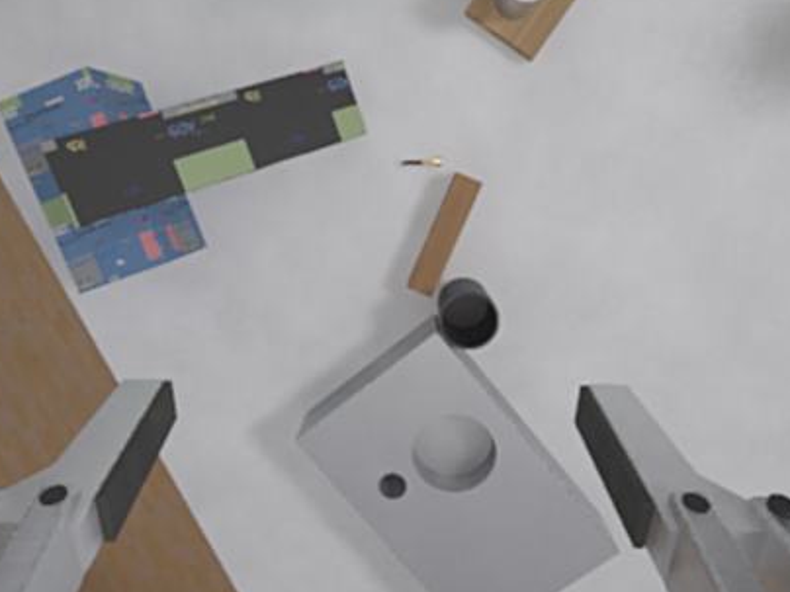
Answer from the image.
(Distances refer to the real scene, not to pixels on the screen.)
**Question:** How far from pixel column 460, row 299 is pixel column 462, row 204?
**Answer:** approx. 66 mm

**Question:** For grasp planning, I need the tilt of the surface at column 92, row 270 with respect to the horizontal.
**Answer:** approx. 0°

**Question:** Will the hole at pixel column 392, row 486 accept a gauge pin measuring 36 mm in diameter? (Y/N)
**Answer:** N

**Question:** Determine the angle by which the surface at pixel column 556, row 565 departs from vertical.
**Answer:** approx. 90°

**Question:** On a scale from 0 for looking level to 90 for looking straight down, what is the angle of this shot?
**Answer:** approx. 77°

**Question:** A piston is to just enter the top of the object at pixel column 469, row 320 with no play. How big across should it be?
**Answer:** approx. 33 mm

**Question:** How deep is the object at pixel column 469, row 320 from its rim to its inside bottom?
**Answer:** approx. 42 mm

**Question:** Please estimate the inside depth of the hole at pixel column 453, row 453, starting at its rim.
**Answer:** approx. 22 mm

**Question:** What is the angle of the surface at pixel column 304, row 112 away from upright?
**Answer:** approx. 63°

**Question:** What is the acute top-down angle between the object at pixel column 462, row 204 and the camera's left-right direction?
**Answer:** approx. 67°

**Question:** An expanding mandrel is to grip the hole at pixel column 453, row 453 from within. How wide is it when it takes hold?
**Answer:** approx. 53 mm

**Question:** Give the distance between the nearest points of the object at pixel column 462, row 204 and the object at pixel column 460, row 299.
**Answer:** approx. 5 mm

